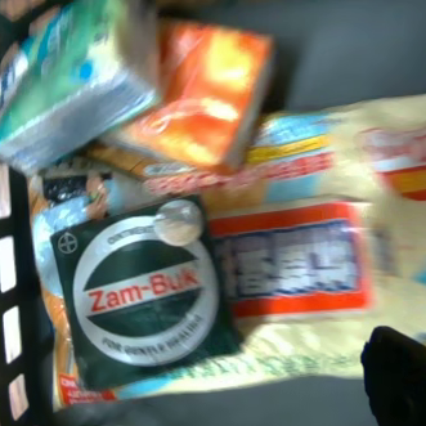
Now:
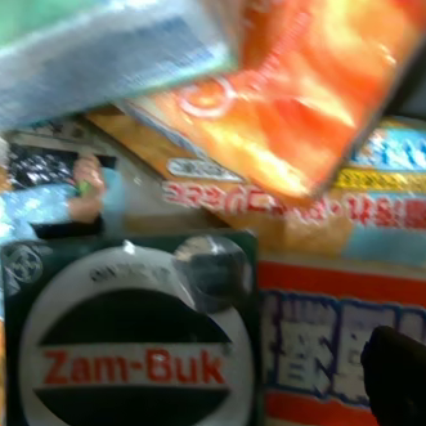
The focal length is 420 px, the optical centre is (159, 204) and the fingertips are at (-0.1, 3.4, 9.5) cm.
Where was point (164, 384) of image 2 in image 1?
[164, 294]
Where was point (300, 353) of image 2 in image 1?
[252, 271]
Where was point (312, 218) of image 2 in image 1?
[240, 184]
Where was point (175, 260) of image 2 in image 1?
[155, 219]
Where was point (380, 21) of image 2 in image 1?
[239, 59]
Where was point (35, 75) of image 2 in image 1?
[57, 127]
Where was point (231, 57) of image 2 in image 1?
[156, 96]
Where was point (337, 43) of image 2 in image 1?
[219, 76]
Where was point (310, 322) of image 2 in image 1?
[254, 249]
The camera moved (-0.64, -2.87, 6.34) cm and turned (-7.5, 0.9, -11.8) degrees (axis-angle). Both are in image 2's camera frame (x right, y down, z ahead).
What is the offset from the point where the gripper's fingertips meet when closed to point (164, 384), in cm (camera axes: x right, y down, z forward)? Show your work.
In image 1: (164, 294)
Lens distortion: small
Corrected for the turn = (164, 294) rotated by (7.5, -0.9, 11.8) degrees = (145, 237)
Parallax in y = 237 − 384 = -147 px
Pixels from centre = 237 − 204 = 33 px
Depth = (focal length × move down − pixels from centre × move ahead) / parallax = (420 × (-2.87) − 33 × 6.34) / (-147) = (-1205.4 − 209.22) / (-147) = -1414.62 / (-147) = 9.6 cm
Right of the camera = (x − centre x) × depth / focal length = (164 − 159) × 9.6 / 420 = 0.1 cm
Down from the camera = (y − centre y) × depth / focal length = (384 − 204) × 9.6 / 420 = 4.1 cm
From the fingertips = (right, down, depth) − fingertips = (0.1, 4.1, 9.6) − (-0.1, 3.4, 9.5) = (0.2, 0.7, 0.1) cm
If I closed now, would that point be between the fingertips? yes
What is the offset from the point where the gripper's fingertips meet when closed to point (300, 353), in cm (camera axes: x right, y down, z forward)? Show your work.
In image 1: (252, 271)
Lens distortion: small
Corrected for the turn = (252, 271) rotated by (7.5, -0.9, 11.8) degrees = (234, 232)
Parallax in y = 232 − 353 = -121 px
Pixels from centre = 232 − 204 = 28 px
Depth = (focal length × move down − pixels from centre × move ahead) / parallax = (420 × (-2.87) − 28 × 6.34) / (-121) = (-1205.4 − 177.52) / (-121) = -1382.92 / (-121) = 11.4 cm
Right of the camera = (x − centre x) × depth / focal length = (300 − 159) × 11.4 / 420 = 3.8 cm
Down from the camera = (y − centre y) × depth / focal length = (353 − 204) × 11.4 / 420 = 4.0 cm
From the fingertips = (right, down, depth) − fingertips = (3.8, 4.0, 11.4) − (-0.1, 3.4, 9.5) = (3.9, 0.6, 1.9) cm
If I closed now, would that point be between the fingertips? maybe
